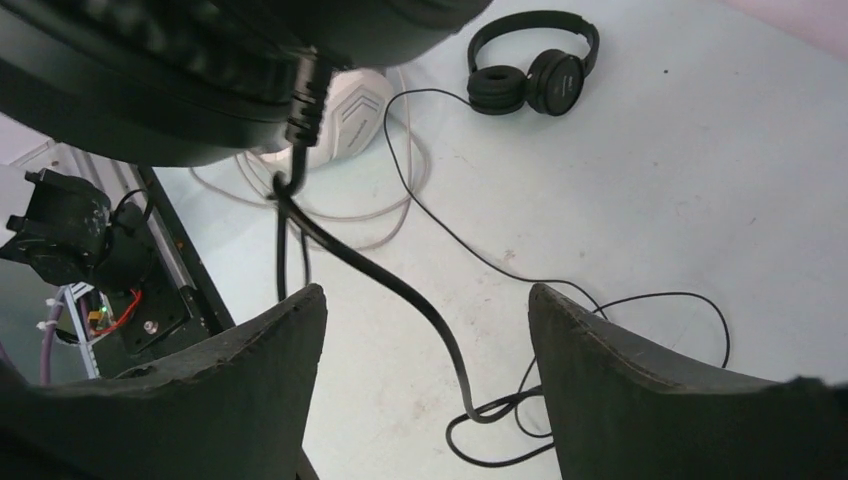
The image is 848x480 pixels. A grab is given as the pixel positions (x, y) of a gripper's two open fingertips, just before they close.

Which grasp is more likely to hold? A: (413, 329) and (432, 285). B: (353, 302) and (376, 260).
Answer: A

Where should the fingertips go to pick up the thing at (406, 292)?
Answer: [[422, 331], [449, 309]]

